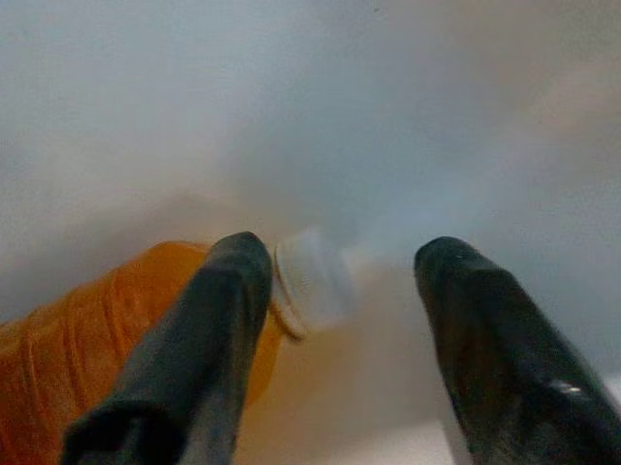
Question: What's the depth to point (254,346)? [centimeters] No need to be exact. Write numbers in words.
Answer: eight centimetres

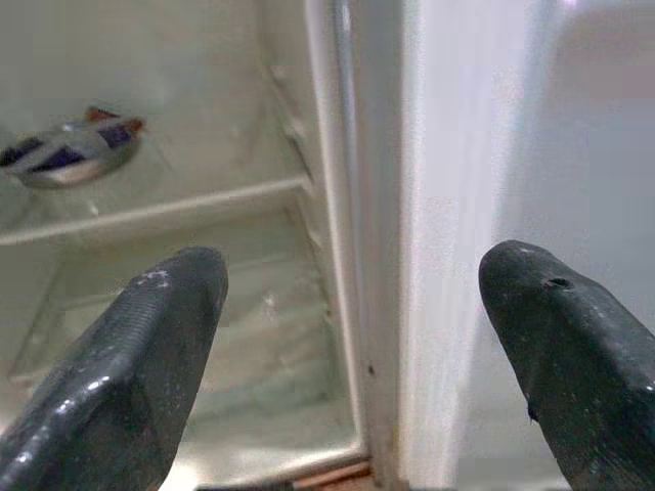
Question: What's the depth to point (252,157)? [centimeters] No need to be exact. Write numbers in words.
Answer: forty-seven centimetres

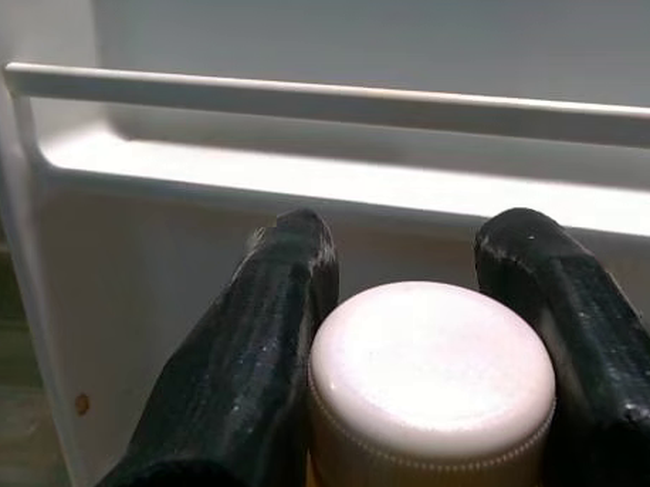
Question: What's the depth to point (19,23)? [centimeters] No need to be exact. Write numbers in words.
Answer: twenty-seven centimetres

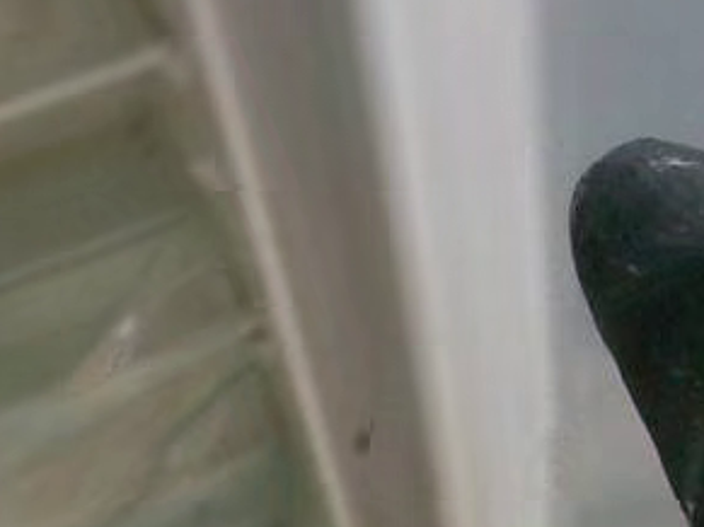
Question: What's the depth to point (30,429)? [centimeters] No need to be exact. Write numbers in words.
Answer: fifty-seven centimetres

